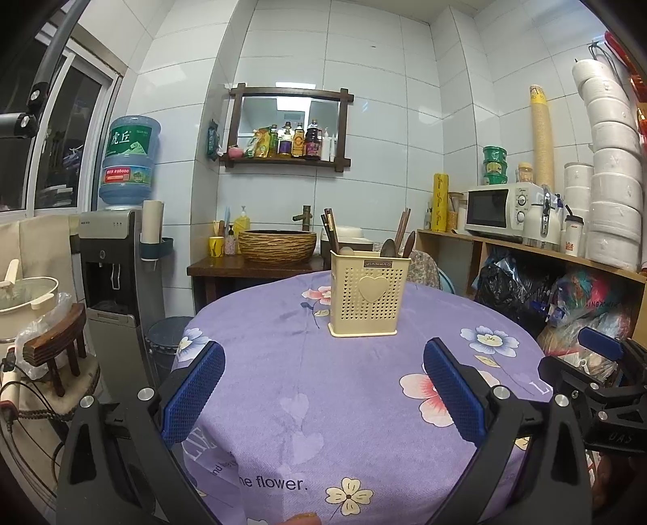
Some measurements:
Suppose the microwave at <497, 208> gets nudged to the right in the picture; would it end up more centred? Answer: no
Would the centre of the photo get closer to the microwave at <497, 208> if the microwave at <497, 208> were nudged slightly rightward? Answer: no
